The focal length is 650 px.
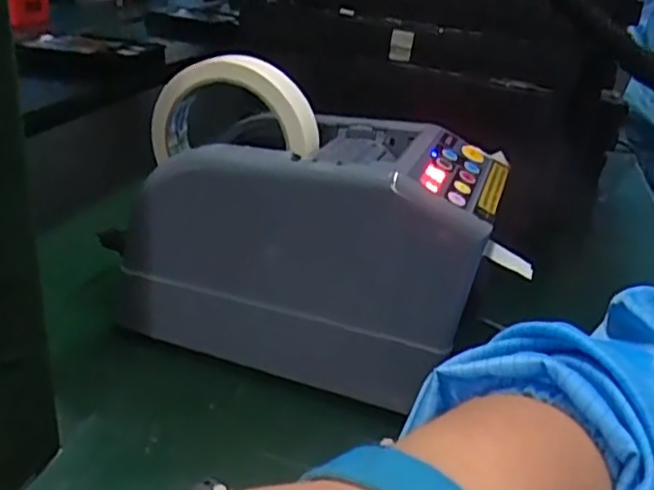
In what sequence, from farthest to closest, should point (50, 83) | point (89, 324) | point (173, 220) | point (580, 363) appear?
point (50, 83), point (89, 324), point (173, 220), point (580, 363)

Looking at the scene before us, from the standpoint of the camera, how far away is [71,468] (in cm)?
30.4

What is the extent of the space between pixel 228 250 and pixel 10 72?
0.484ft

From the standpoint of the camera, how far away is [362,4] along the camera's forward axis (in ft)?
1.490

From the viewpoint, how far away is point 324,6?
46.3 centimetres

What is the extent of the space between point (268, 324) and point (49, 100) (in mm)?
1010

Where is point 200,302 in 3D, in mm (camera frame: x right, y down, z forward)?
(-71, 32, 364)

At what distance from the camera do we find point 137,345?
1.276 feet

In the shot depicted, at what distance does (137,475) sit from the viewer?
304 mm

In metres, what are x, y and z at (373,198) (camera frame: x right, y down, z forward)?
(0.022, -0.022, 0.306)

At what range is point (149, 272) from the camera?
1.206 ft

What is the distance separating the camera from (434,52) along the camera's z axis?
1.491 feet

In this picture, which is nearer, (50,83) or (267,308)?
(267,308)

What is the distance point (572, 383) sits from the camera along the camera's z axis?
0.226 m

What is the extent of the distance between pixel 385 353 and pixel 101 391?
0.156 m

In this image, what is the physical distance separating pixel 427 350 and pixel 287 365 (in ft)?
0.265

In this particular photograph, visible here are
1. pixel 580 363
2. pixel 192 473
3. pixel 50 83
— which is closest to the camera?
pixel 580 363

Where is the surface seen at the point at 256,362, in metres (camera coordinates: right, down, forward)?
(-0.040, 0.066, 0.368)

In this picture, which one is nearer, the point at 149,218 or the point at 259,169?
the point at 259,169

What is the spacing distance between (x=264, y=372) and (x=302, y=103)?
15.1 cm

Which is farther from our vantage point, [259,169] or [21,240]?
[259,169]

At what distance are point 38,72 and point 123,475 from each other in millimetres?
1030

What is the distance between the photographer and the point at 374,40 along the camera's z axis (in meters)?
0.469
